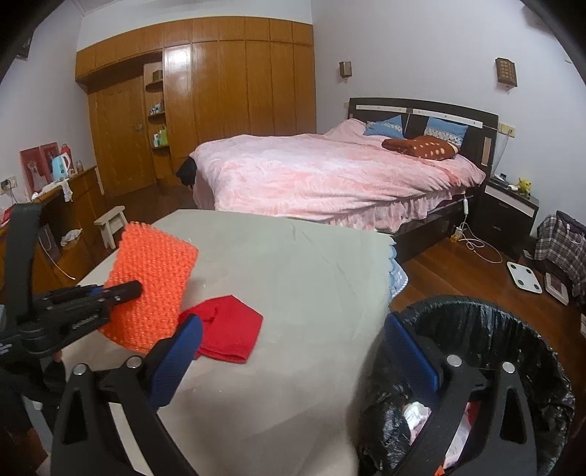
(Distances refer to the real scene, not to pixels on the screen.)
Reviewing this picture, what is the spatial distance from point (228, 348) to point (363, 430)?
15.5 cm

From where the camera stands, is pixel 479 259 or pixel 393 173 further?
pixel 479 259

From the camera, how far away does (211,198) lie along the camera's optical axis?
0.964 m

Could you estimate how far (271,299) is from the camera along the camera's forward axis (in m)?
0.297

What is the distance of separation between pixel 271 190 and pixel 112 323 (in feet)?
1.992

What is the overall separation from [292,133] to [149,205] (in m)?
2.393

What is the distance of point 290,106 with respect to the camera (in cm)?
301.6

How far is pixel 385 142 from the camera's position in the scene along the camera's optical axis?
1.494 m

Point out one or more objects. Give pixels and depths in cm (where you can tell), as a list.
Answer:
- bedside cabinet (509, 209)
- plaid bag (560, 242)
- white scale (524, 276)
- small stool (112, 223): 142.9 cm
- sheet (154, 282): 20.6 cm
- wooden sideboard (73, 205)

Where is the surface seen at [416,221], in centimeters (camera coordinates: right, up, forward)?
(62.4, 14.3, 101.6)

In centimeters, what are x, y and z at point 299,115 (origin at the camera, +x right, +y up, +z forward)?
(10.1, 215.6, 317.4)

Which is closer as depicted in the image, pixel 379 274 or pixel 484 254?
pixel 379 274

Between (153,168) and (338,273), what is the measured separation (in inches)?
145.36

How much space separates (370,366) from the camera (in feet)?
0.668

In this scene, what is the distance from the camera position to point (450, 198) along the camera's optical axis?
3.744 ft

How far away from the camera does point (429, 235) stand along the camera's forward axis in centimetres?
114.6

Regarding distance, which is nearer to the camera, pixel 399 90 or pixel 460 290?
pixel 460 290

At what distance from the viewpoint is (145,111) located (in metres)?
2.312
